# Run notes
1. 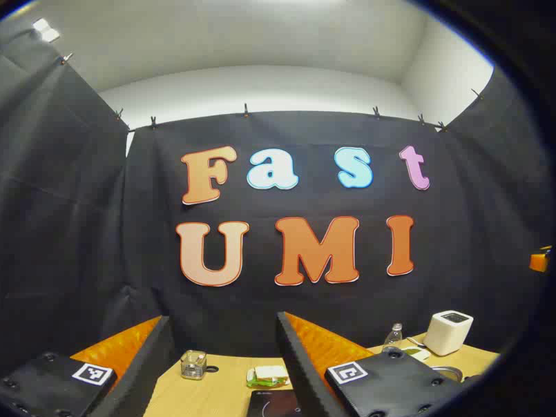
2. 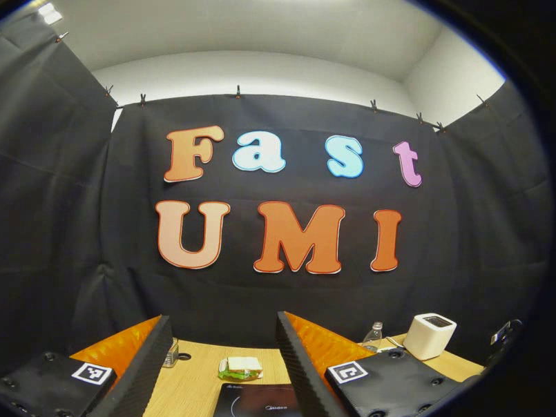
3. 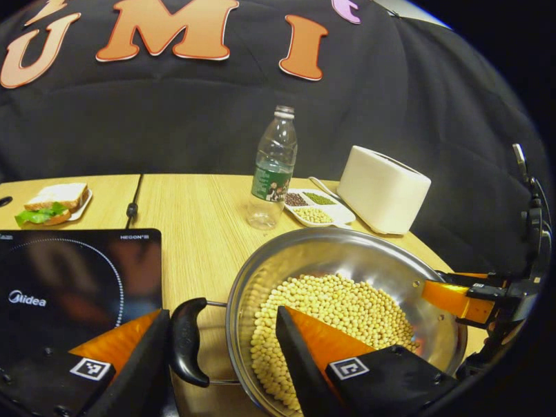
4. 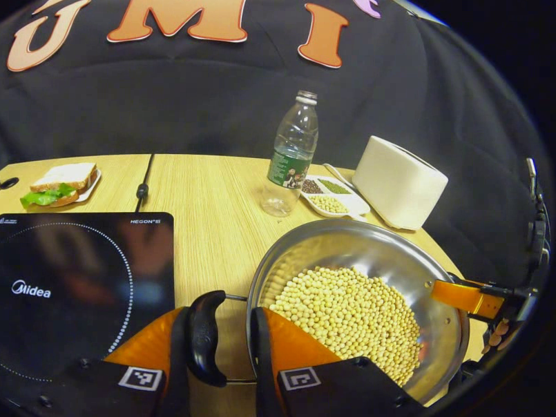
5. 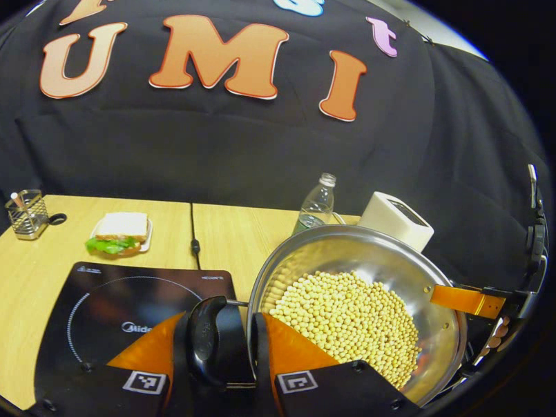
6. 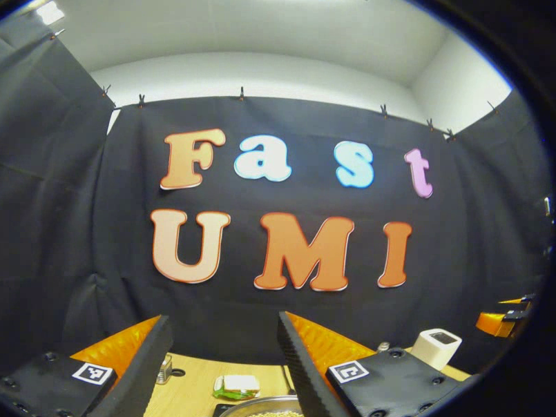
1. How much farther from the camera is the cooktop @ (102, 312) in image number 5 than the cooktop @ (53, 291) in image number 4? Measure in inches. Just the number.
3.3
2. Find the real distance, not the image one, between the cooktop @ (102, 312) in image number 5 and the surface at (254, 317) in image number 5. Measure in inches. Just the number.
8.0
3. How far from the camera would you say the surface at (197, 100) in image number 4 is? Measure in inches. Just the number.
19.4
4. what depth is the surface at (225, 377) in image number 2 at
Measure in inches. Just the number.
17.7
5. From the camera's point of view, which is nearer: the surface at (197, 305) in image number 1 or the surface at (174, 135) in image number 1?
surface at (197, 305) in image number 1
